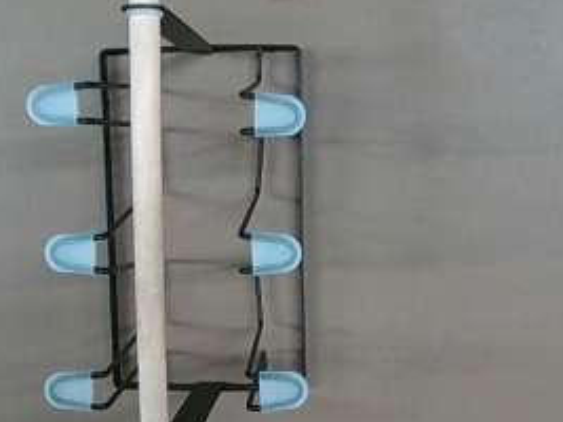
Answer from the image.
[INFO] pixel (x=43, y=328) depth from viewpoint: 56.8cm
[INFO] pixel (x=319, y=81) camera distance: 54.1cm
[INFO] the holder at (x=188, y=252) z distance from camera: 55.7cm
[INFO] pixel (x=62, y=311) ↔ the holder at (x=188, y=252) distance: 9.9cm
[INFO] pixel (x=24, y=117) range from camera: 55.6cm
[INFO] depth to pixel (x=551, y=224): 54.0cm
